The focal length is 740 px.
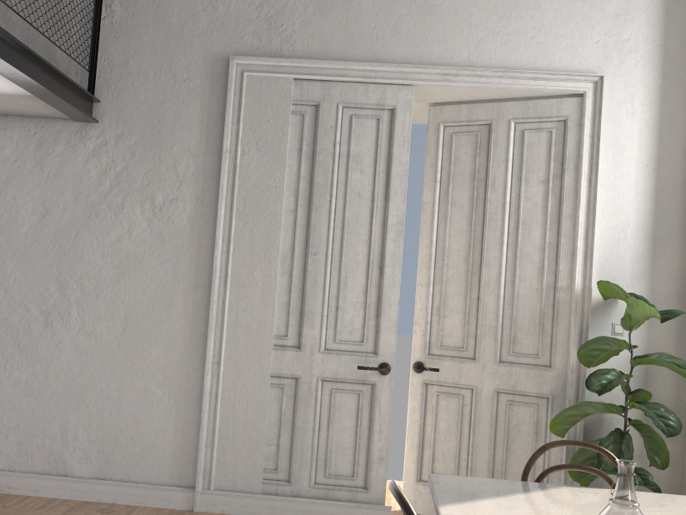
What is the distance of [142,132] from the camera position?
486cm

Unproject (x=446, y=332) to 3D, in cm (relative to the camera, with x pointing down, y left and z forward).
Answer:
(51, -70, 500)

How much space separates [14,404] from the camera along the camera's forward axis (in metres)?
4.78

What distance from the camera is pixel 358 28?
483 centimetres

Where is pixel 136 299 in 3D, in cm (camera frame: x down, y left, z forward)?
(27, 134, 478)

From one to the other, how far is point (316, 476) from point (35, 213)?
2.51 metres

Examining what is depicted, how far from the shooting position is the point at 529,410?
185 inches

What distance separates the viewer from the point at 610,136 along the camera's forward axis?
15.4 ft

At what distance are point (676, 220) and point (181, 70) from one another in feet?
10.8

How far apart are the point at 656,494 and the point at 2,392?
13.1ft

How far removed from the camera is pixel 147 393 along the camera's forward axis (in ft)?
15.5

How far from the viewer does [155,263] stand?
4.79 meters

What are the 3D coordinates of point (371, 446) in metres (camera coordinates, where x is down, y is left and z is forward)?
(1.19, -0.18, 4.65)

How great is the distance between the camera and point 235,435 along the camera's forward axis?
15.4 feet

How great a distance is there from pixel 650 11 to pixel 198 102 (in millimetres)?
2940

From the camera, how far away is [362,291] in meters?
4.75

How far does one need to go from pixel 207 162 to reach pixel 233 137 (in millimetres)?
234

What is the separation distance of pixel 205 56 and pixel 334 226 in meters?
1.40
